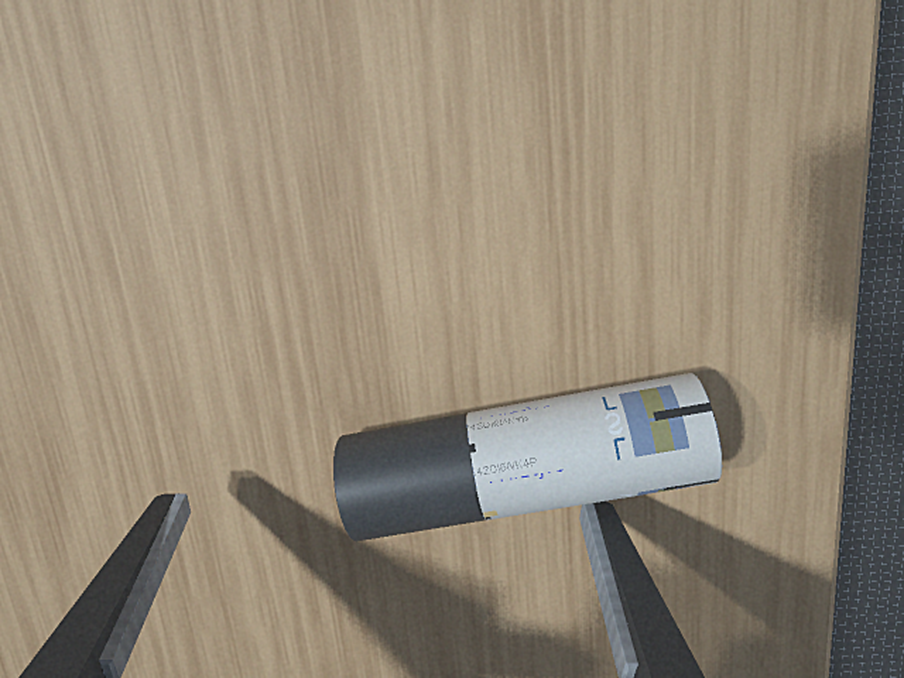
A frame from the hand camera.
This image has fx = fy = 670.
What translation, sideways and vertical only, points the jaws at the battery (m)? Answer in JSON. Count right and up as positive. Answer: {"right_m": 0.026, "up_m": 0.017}
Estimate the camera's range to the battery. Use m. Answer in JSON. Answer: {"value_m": 0.121}
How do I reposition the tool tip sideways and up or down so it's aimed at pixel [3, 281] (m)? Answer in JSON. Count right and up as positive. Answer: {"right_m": -0.077, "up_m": 0.037}
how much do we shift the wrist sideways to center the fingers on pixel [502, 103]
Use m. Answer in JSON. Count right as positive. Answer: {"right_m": 0.023}
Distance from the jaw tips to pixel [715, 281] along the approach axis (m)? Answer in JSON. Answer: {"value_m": 0.018}
